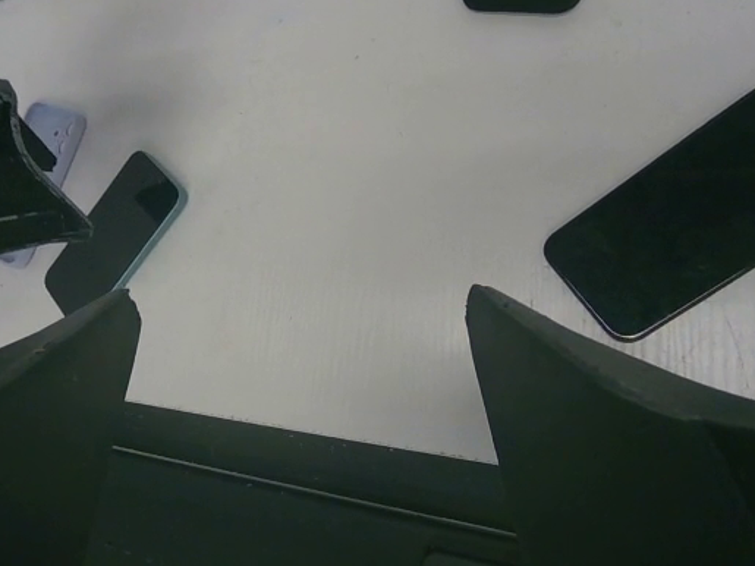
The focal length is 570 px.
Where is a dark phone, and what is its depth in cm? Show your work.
Location: (688, 225)
Edge pixels: (652, 161), (734, 277)
Size in pixels = sqrt((734 - 652)^2 + (277 - 161)^2) = 142 px
Actual size ≈ 7.2 cm
Depth = focal length * actual size / size in pixels = 570 * 7.2 / 142 = 28.9 cm
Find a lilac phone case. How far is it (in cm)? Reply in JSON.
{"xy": [59, 126], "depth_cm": 52.9}
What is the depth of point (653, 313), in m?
0.290
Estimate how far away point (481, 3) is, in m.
0.375
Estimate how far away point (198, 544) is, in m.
0.371
